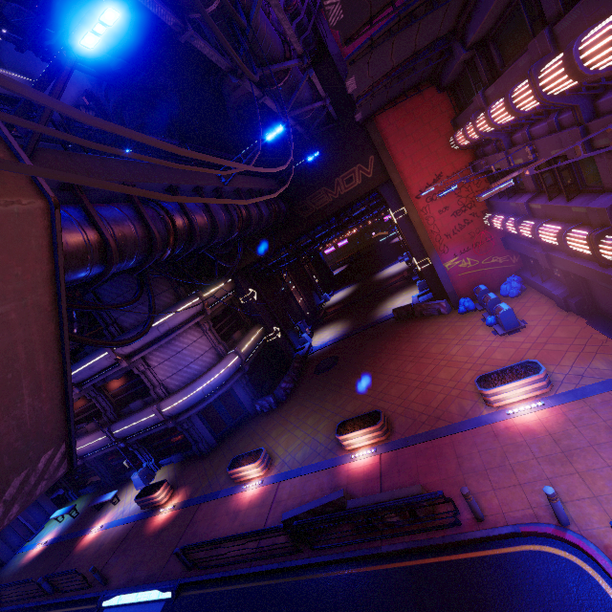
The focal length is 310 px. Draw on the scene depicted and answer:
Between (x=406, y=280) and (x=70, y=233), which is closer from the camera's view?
(x=70, y=233)

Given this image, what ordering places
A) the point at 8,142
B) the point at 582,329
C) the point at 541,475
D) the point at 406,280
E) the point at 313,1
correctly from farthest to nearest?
the point at 406,280
the point at 313,1
the point at 582,329
the point at 541,475
the point at 8,142

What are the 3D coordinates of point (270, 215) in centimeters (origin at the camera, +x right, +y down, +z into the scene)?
(-207, -521, 1766)

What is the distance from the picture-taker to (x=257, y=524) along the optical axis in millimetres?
12383

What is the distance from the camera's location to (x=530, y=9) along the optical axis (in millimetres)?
8633

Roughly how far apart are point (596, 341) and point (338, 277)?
4122 cm

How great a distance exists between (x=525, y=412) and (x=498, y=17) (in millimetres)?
12874

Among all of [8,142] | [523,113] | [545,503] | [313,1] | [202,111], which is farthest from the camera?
[202,111]

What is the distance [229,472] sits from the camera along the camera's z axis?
15.4 meters

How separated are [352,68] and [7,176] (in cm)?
997

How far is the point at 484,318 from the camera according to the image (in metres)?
17.0

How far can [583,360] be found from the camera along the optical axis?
11.1 meters

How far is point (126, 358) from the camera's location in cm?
1830

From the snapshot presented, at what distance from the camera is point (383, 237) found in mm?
66250

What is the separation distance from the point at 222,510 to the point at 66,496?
20481mm

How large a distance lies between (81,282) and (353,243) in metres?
67.9

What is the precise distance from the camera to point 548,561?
699cm

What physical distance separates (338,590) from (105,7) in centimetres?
1355

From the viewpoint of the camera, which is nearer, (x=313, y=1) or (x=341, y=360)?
(x=313, y=1)

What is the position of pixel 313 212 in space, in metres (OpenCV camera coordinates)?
(0.50, -6.53, 21.44)

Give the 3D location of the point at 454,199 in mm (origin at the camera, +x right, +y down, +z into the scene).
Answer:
(8603, -6168, 17703)

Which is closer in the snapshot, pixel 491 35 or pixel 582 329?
pixel 491 35

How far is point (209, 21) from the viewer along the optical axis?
520cm
